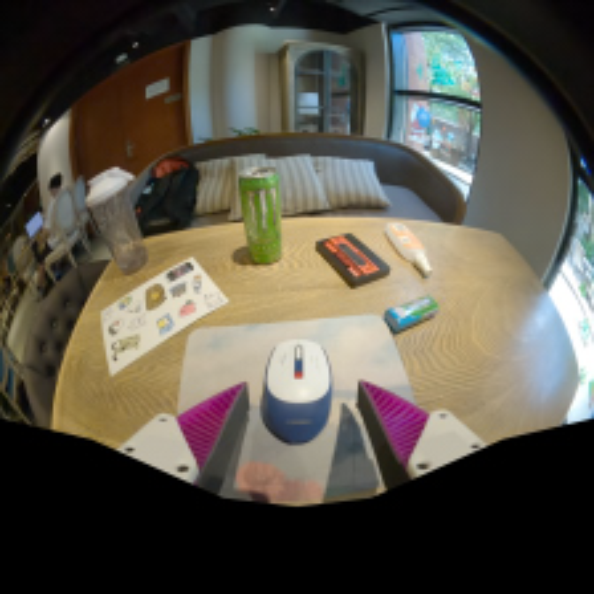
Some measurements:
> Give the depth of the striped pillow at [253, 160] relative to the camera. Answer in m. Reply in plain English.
Looks like 1.077m.
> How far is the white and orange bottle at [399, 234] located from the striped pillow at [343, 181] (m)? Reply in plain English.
I'd say 0.773m.
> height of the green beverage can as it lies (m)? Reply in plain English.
It's 0.151m tall.
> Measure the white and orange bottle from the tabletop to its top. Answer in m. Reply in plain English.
It stands 0.026m high.
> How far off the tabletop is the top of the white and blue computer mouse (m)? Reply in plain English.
Its top is 0.044m up.
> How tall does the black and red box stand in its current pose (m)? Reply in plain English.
It stands 0.017m high.
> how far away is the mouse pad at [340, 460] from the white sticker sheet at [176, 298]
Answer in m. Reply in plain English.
Roughly 0.317m.
